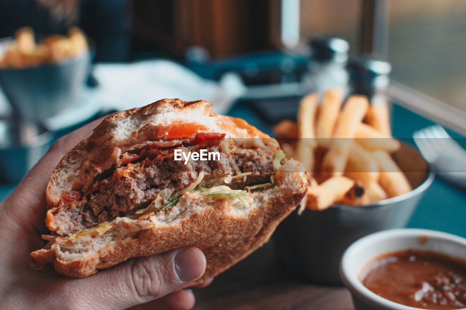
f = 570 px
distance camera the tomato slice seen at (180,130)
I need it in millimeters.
220mm
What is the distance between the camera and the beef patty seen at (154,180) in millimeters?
227mm
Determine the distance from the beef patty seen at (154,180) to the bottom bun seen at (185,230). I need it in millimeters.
24mm
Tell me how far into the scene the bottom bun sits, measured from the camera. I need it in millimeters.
219mm
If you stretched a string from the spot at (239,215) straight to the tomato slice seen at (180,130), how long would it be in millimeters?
41mm
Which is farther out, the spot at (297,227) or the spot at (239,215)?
the spot at (297,227)
